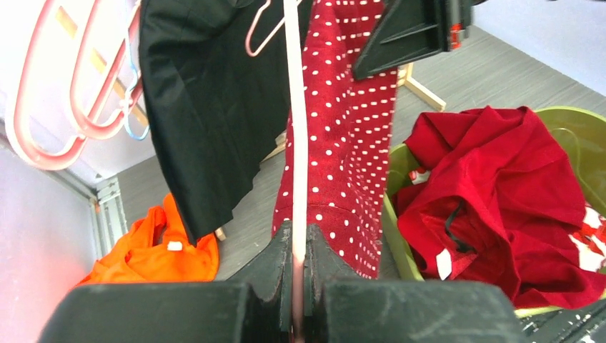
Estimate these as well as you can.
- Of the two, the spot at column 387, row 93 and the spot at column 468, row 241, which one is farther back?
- the spot at column 468, row 241
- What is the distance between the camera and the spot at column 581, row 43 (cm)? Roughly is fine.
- about 72cm
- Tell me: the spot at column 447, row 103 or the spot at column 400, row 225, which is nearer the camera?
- the spot at column 400, row 225
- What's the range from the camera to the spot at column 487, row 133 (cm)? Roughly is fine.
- about 43cm
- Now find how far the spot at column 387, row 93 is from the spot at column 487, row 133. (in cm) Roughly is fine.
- about 24cm
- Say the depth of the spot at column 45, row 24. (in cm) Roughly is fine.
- about 33cm
